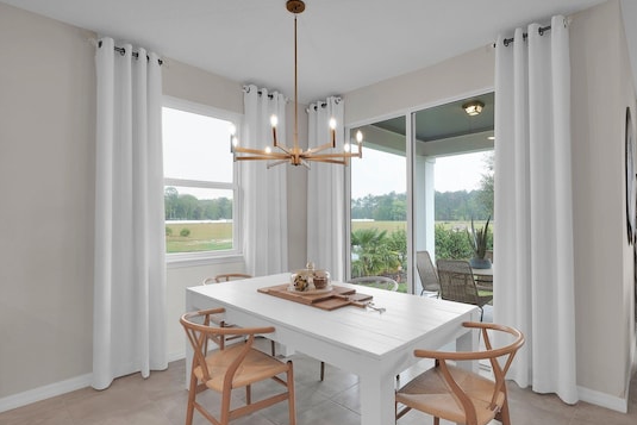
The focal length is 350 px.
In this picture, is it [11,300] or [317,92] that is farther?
[317,92]

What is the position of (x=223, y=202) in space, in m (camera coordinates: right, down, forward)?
(-0.99, -0.10, 3.73)

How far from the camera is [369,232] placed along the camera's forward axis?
402cm

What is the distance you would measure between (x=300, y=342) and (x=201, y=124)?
2.71 meters

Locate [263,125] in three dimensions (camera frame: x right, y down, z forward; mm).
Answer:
(-582, -939, 3836)

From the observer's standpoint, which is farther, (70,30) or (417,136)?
(417,136)

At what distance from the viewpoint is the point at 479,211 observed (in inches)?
122

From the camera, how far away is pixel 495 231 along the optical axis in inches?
106

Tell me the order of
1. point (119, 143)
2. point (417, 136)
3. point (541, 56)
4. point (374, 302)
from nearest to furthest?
point (374, 302) → point (541, 56) → point (119, 143) → point (417, 136)

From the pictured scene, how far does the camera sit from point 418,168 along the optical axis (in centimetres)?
357

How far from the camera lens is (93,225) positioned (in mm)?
2826

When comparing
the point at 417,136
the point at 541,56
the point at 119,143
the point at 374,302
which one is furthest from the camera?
the point at 417,136

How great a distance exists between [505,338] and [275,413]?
5.96 feet

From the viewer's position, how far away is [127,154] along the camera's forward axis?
2.89 m

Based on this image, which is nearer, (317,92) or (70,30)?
(70,30)

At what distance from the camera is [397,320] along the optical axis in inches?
66.4

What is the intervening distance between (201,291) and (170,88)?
196 centimetres

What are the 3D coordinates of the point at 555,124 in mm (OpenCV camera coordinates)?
(1655, -614, 2337)

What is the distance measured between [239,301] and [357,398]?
1086 millimetres

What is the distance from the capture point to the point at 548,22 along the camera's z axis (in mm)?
2461

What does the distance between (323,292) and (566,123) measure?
6.58ft

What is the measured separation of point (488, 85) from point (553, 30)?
1.94ft

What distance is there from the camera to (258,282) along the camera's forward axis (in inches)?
107
